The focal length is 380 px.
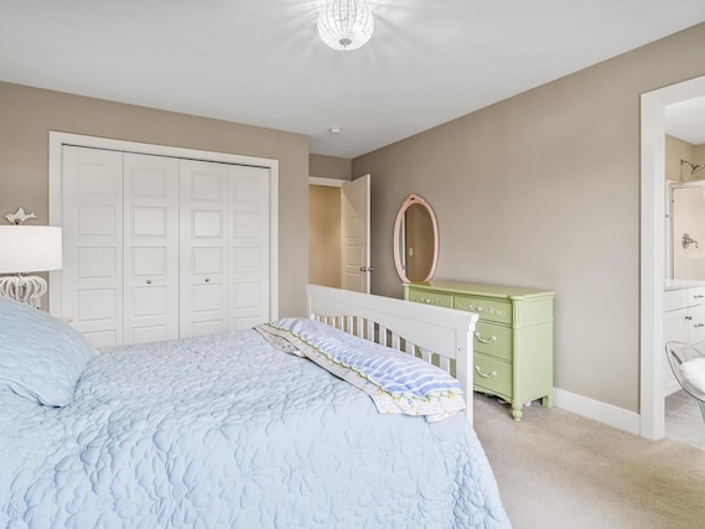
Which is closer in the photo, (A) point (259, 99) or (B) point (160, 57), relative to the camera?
(B) point (160, 57)

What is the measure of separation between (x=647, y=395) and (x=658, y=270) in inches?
30.2

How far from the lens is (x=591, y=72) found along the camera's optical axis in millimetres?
2672

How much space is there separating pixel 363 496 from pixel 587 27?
2611mm

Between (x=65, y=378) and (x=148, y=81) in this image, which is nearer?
(x=65, y=378)

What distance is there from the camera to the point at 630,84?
2502mm

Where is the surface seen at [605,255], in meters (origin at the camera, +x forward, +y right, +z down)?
(2.64, 1.68, -0.06)

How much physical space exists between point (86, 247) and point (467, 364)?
3.07 m

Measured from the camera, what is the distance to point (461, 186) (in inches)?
144

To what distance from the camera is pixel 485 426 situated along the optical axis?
2565mm

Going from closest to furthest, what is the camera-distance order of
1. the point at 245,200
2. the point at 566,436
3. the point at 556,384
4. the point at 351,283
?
1. the point at 566,436
2. the point at 556,384
3. the point at 245,200
4. the point at 351,283

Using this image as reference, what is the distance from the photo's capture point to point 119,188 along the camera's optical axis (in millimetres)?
3162

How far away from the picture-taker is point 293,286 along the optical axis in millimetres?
3999

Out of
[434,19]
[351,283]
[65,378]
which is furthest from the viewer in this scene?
[351,283]

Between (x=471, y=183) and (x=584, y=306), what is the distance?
140cm

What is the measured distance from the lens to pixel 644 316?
2.44 m

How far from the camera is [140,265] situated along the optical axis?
3.26 metres

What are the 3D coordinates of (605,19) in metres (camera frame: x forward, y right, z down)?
(2.13, 1.36, -1.32)

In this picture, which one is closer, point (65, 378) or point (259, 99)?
point (65, 378)

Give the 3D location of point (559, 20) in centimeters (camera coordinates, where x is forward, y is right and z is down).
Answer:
(212, 111, -131)

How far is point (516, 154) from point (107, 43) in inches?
117

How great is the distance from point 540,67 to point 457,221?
1.42 metres

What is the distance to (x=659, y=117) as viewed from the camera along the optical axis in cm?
241
